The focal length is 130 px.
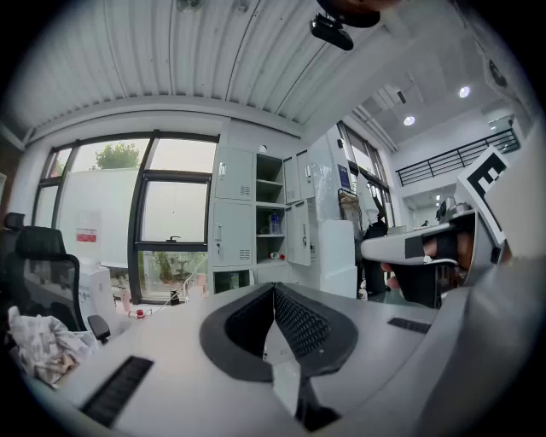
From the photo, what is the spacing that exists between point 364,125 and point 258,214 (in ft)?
17.940

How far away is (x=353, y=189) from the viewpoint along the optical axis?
7.434 feet

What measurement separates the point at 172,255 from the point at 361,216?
238.4 centimetres

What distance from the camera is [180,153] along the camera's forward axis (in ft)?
4.609

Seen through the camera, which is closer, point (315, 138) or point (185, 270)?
point (185, 270)

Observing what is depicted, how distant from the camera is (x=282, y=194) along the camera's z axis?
3.586 ft

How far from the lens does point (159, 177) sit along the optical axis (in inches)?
47.99

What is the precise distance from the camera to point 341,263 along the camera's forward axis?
1.151 metres

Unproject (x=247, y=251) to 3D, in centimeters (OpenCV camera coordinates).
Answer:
(-16.5, 21.3, 85.7)

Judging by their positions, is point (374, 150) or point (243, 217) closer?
point (243, 217)

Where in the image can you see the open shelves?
(269, 217)

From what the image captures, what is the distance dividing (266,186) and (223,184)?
404 mm

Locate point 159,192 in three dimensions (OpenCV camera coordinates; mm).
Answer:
(-1331, -330, 1231)

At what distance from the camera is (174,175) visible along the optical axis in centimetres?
129.6

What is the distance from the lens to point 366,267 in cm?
159.5

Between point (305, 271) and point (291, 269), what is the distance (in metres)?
0.151

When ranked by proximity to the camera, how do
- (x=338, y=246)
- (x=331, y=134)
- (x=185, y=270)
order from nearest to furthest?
(x=338, y=246) → (x=185, y=270) → (x=331, y=134)

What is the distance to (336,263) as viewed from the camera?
1.118m
